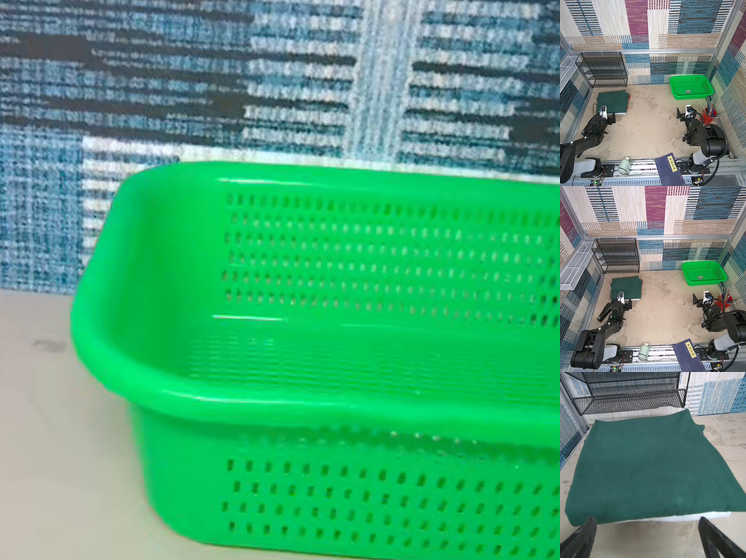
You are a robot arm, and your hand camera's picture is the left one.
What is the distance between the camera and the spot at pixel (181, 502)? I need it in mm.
From the lens, the spot at pixel (181, 502) is about 293 millimeters away.

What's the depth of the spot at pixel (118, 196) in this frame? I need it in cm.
The camera sees the spot at pixel (118, 196) at a depth of 39.3 centimeters.

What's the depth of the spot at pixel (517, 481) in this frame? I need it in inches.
The estimated depth of the spot at pixel (517, 481) from the camera is 11.1 inches.

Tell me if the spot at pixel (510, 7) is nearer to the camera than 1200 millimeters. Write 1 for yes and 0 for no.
1

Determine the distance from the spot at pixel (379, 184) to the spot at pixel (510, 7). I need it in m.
A straight line from the spot at pixel (379, 184) to the spot at pixel (510, 7) would be 0.125 meters long.

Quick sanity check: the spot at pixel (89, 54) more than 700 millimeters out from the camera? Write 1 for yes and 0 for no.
0

